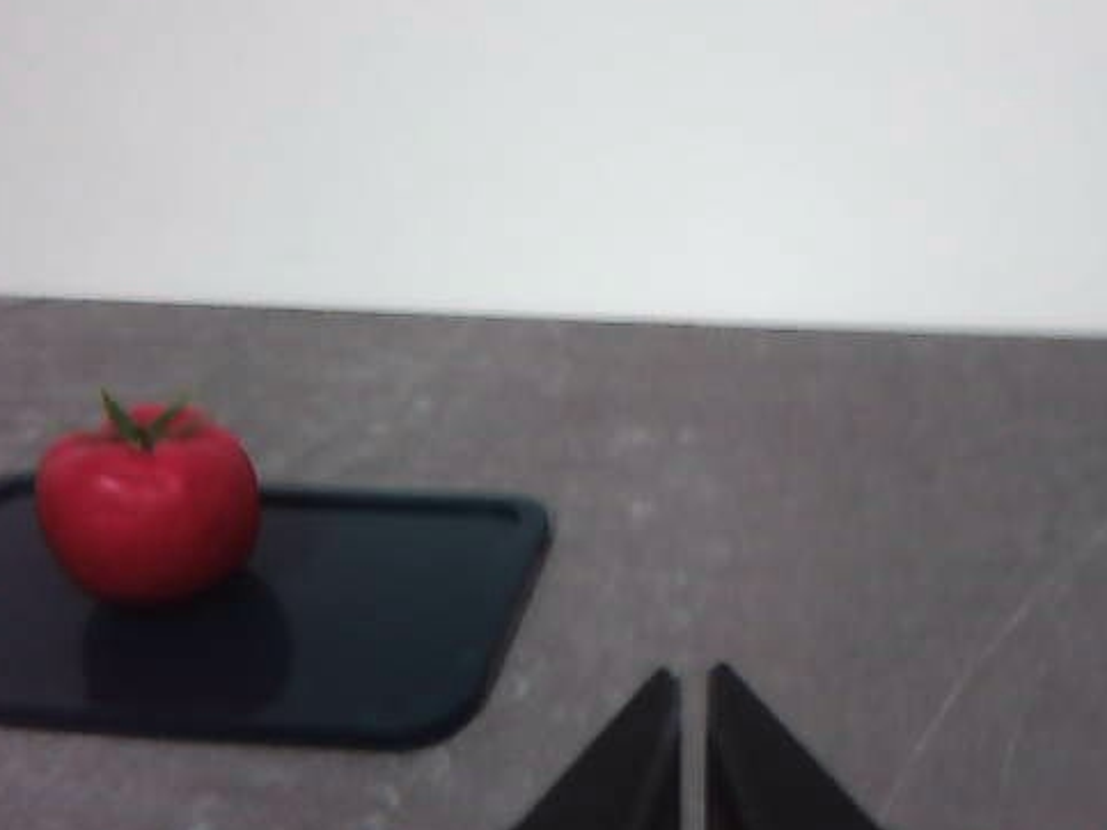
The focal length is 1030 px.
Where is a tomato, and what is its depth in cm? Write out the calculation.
Position in the image: (147, 496)
Edge pixels: (132, 604), (161, 409)
Span in pixels = √((161 − 132)² + (604 − 409)²) = 197 px
True span ≈ 7.5 cm
Distance from the camera = focal length × true span ÷ span in pixels = 1030 × 7.5 ÷ 197 = 39.2 cm
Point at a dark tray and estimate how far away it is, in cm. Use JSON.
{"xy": [365, 627], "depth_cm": 39.1}
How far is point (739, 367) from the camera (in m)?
0.644
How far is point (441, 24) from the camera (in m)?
0.653
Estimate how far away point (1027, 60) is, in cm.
64.3
